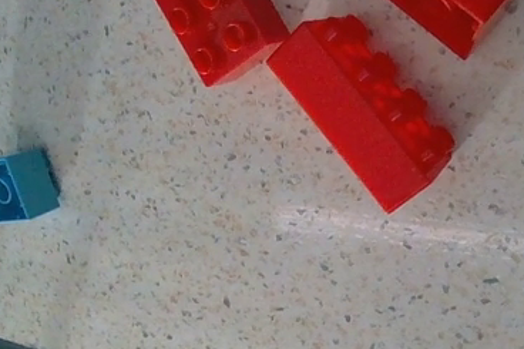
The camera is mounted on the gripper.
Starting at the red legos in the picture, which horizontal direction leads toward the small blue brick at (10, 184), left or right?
Left.
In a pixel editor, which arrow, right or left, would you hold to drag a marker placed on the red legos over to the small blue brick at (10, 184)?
Left.
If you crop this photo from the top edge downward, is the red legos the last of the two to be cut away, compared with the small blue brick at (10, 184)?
No.
